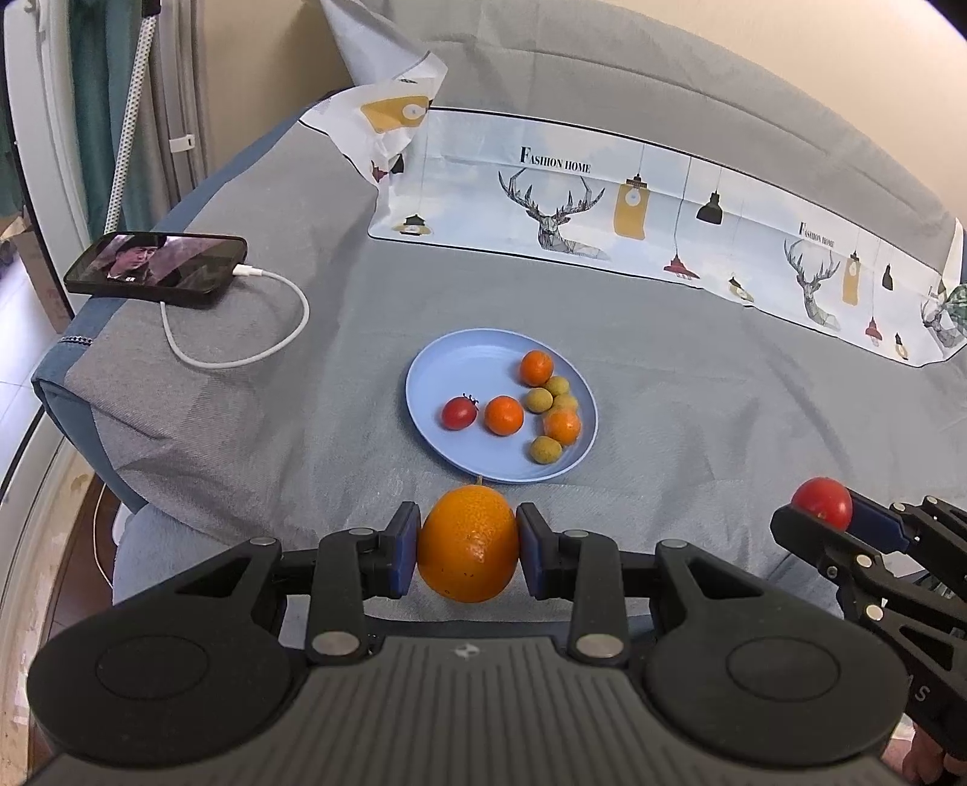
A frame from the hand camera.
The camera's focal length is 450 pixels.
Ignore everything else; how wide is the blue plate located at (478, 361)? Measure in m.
0.195
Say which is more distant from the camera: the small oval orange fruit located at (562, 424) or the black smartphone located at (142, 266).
small oval orange fruit
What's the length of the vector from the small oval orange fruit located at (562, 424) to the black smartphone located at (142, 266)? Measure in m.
0.394
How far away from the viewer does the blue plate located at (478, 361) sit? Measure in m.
0.489
